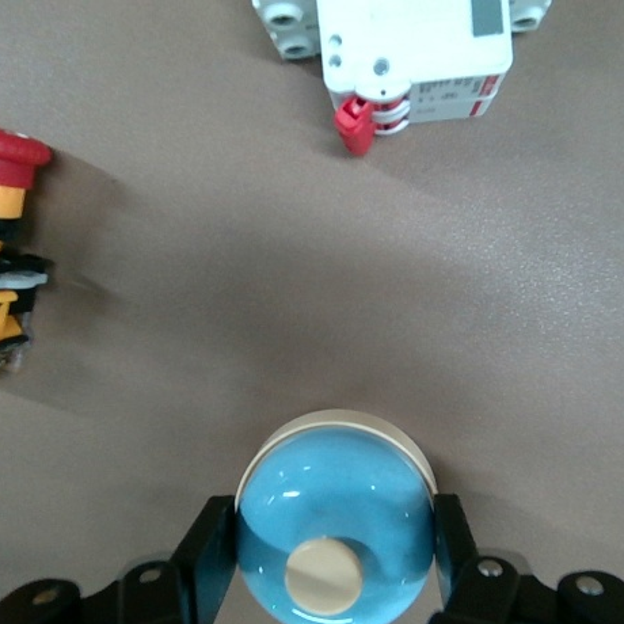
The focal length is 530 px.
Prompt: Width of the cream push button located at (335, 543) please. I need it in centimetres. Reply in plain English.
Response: The width across the cream push button located at (335, 543) works out to 1.9 centimetres.

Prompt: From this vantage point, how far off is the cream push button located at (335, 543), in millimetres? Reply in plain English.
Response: The range from the camera to the cream push button located at (335, 543) is 130 millimetres.

